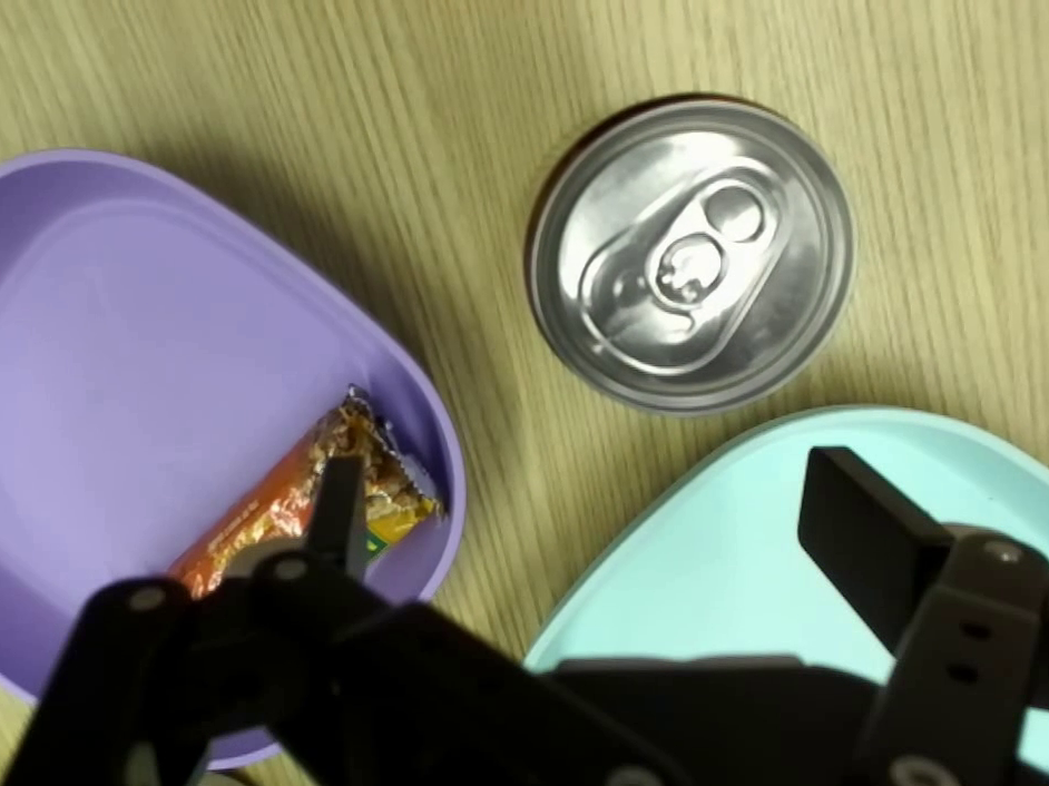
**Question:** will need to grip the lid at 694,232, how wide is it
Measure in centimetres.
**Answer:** 5.5 centimetres

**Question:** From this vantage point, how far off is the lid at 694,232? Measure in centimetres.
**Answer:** 13.8 centimetres

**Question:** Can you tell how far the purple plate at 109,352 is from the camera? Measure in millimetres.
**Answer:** 268 millimetres

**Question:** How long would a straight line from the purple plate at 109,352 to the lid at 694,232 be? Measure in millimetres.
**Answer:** 200 millimetres

